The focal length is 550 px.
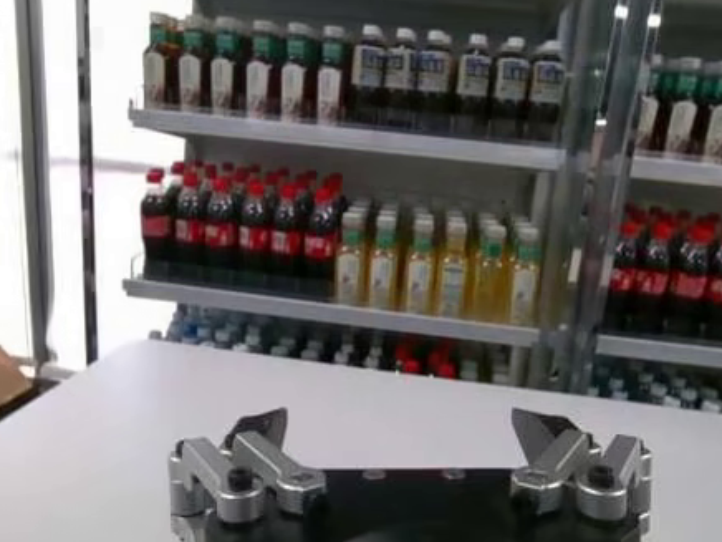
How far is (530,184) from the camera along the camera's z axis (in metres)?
1.402

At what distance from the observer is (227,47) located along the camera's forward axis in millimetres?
1098

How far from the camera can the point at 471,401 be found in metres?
0.599

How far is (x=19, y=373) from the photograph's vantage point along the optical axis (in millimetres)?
1990

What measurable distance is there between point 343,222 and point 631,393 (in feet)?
2.456

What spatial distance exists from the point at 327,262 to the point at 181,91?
0.456m

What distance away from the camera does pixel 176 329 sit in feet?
4.442

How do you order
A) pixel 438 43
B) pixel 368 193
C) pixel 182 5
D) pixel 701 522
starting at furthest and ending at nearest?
pixel 182 5, pixel 368 193, pixel 438 43, pixel 701 522

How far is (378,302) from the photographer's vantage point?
1138 mm

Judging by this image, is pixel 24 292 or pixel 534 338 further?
pixel 24 292

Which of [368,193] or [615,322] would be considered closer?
[615,322]

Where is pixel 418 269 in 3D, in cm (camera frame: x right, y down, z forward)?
(11.7, -0.3, 111.9)

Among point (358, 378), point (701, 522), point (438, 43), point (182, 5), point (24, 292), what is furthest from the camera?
point (24, 292)

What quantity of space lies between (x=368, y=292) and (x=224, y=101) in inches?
19.18

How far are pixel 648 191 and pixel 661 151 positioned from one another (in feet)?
0.976

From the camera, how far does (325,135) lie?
1.086 meters

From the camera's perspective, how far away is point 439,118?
43.41 inches

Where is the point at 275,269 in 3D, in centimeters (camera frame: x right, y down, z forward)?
(-18.0, -0.3, 116.1)

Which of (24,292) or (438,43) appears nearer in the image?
(438,43)

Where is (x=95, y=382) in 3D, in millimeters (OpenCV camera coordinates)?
(-279, 116, 572)

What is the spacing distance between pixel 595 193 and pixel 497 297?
0.946 ft

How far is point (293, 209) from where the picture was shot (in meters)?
1.134

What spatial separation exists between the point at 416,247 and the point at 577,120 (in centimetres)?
38.8
